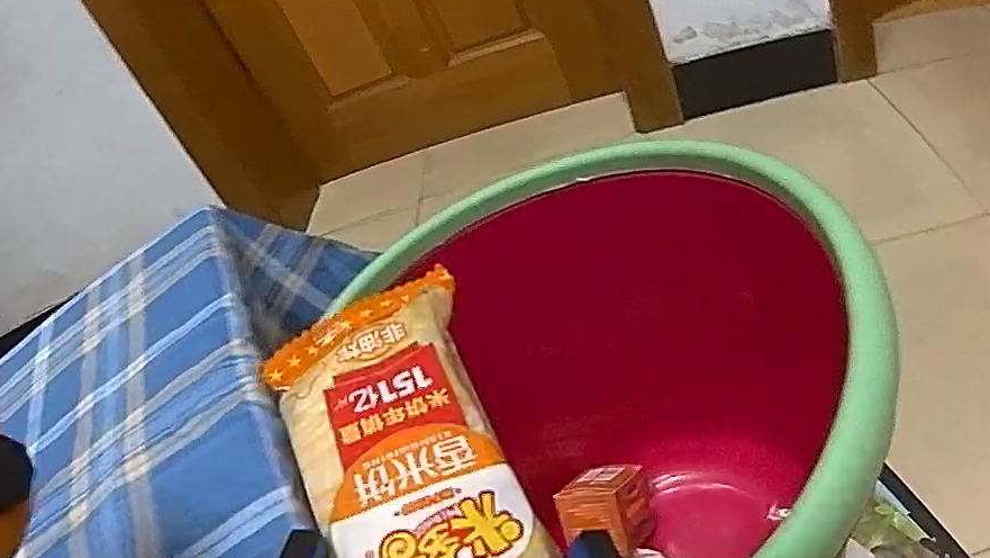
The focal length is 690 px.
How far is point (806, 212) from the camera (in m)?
0.22
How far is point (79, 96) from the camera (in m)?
1.25
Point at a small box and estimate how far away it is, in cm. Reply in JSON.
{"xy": [609, 498], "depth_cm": 41.0}
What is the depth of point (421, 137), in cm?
157.9
